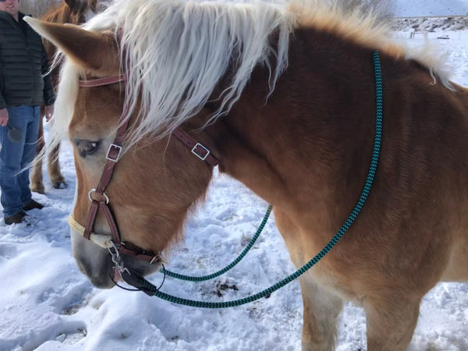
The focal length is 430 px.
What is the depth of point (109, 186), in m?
1.054
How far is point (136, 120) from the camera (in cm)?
100.2
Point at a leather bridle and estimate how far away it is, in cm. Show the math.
Position in the image: (108, 175)
Endpoints: (117, 266), (125, 76)
Size in pixels = sqrt((125 - 117)^2 + (266 - 76)^2) = 190 px
True size: about 46.1 cm
Distance = focal length * true size / size in pixels = 430 * 46.1 / 190 = 104.3 cm
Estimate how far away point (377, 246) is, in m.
1.113
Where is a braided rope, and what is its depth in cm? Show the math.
Position in the image: (333, 239)
Endpoints: (218, 307), (382, 94)
Size in pixels = sqrt((382 - 218)^2 + (307 - 94)^2) = 269 px
True size: about 68.6 cm
Distance = focal length * true size / size in pixels = 430 * 68.6 / 269 = 109.7 cm
